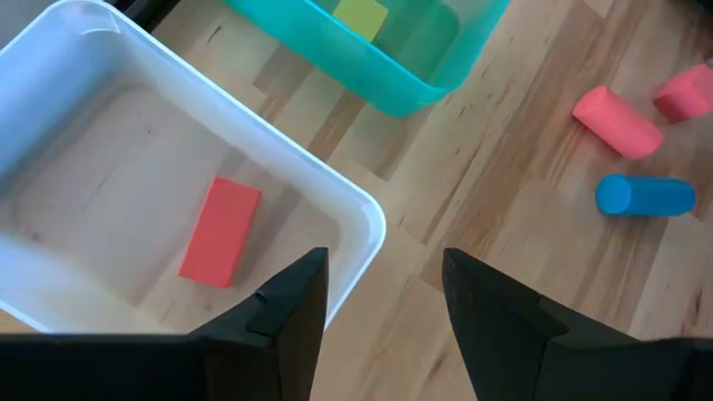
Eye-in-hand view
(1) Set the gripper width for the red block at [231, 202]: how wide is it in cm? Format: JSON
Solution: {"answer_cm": 2.8}
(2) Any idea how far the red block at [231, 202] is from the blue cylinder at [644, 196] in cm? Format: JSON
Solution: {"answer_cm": 29.1}
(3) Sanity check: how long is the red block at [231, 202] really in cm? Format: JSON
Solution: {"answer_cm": 5.9}
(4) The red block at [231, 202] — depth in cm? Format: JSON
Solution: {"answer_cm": 21.0}
